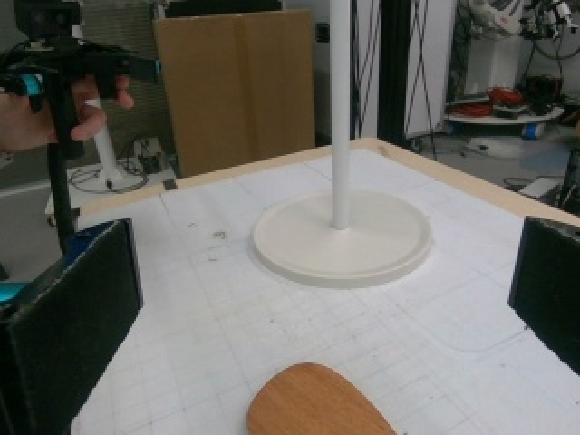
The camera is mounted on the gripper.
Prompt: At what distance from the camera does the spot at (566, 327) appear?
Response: 7.3 cm.

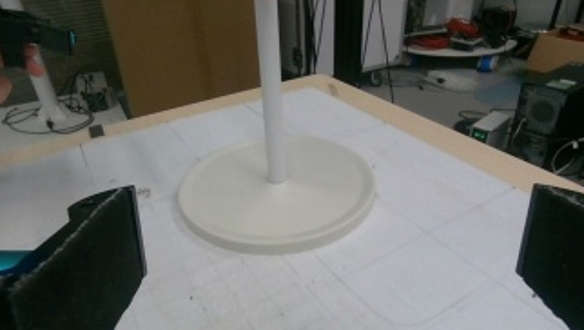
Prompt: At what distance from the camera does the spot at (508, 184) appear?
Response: 41.7 cm.

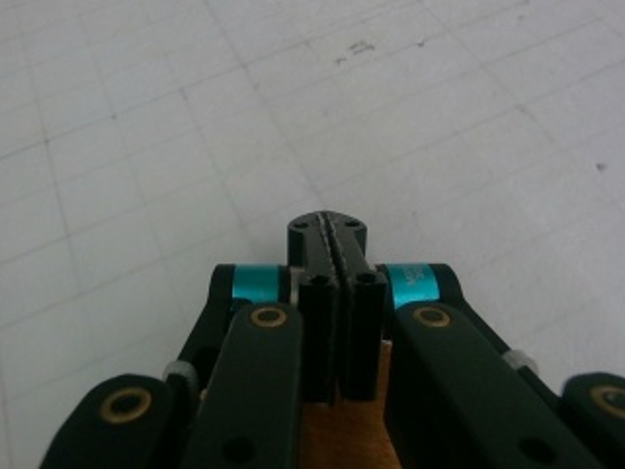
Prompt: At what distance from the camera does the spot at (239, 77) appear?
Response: 14.4 cm.

